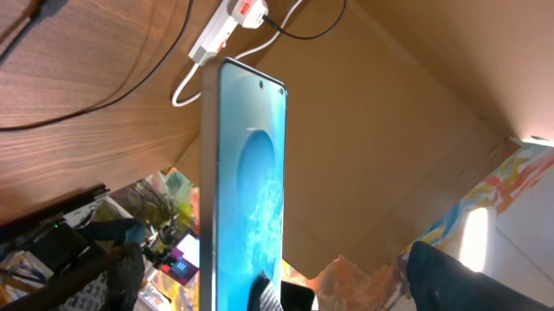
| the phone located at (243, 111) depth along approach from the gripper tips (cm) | 4 |
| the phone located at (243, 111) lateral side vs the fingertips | left |
